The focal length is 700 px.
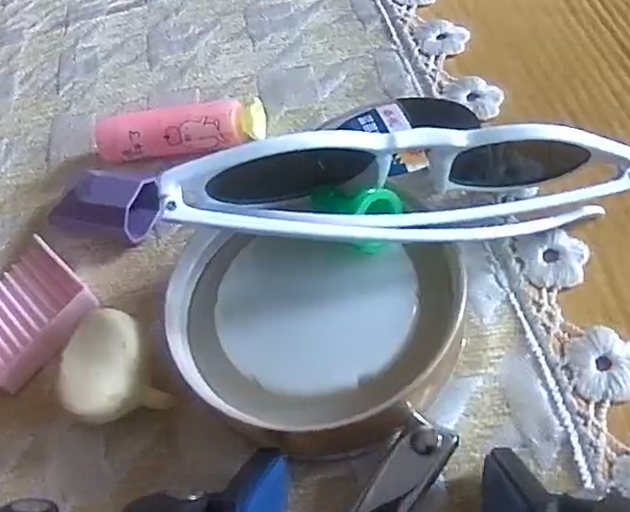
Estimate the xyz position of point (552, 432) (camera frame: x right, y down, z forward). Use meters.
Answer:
(0.058, 0.043, 0.162)

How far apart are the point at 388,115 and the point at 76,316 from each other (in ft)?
0.371

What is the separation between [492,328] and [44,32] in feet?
0.838

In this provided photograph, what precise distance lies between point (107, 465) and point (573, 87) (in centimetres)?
19.2

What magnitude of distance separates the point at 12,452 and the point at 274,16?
19.3 centimetres

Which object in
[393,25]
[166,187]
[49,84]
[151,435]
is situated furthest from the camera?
[49,84]

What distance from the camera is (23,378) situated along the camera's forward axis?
0.199 meters

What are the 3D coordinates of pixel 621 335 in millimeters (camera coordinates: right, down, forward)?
(81, 21, 173)

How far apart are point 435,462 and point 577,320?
5.7cm

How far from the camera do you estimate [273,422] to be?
155 millimetres

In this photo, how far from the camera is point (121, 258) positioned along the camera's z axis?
0.725 ft

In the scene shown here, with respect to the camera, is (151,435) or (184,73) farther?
(184,73)

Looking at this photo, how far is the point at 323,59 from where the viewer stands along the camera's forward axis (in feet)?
0.842

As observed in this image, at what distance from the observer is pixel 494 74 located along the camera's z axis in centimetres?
23.7

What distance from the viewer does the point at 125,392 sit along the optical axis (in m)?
0.172

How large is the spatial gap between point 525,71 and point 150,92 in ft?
0.466

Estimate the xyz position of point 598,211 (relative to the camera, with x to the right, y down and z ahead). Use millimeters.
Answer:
(82, -14, 192)

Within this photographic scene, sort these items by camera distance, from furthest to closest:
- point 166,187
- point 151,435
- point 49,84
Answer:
point 49,84, point 151,435, point 166,187

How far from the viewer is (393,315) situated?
0.167m

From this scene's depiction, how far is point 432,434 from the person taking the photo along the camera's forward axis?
0.160 m

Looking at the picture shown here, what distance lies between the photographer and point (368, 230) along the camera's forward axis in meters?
0.160

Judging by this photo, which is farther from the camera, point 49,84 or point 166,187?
point 49,84

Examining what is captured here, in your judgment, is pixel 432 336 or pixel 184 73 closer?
pixel 432 336
